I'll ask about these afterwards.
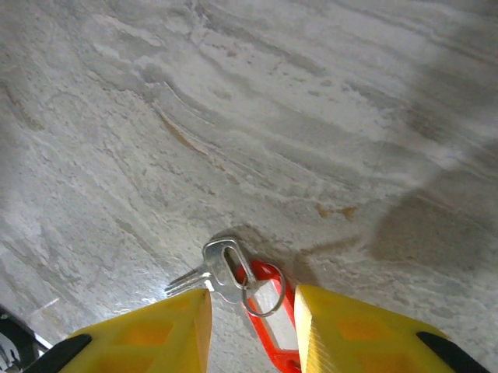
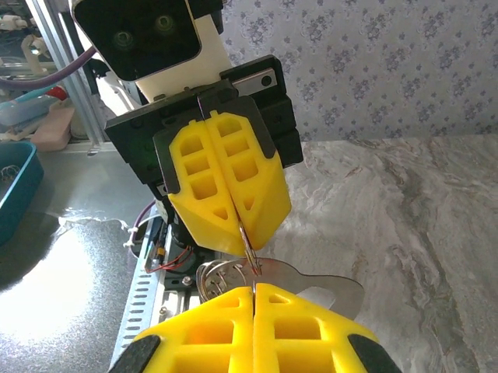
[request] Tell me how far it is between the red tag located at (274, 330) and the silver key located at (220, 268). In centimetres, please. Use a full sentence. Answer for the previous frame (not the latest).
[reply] The straight-line distance between the red tag located at (274, 330) and the silver key located at (220, 268) is 3.1 cm.
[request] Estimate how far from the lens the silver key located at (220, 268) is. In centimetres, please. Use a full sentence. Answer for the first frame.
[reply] The silver key located at (220, 268) has a depth from the camera of 11.8 cm.
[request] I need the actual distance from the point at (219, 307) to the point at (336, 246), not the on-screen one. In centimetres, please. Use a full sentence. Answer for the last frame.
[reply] Taking depth into account, the point at (219, 307) and the point at (336, 246) are 43.3 cm apart.
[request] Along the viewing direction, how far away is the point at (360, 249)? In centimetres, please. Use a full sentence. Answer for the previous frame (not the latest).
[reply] The camera sees the point at (360, 249) at a depth of 8.9 cm.
